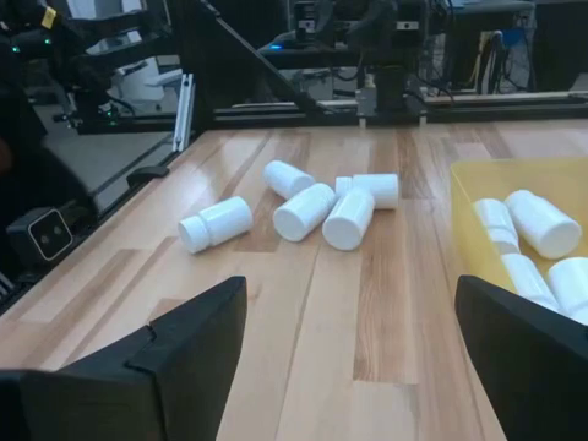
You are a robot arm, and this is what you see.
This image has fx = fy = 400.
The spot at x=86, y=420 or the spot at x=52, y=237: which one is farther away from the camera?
the spot at x=52, y=237
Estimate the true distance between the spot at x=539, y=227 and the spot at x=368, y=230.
16.2 centimetres
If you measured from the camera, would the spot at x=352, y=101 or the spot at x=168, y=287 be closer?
the spot at x=168, y=287
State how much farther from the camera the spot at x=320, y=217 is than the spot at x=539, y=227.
8.1 centimetres
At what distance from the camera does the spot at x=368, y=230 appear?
42.5 centimetres
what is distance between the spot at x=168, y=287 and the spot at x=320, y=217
16.4 centimetres
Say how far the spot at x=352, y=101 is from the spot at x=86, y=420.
78.2 centimetres
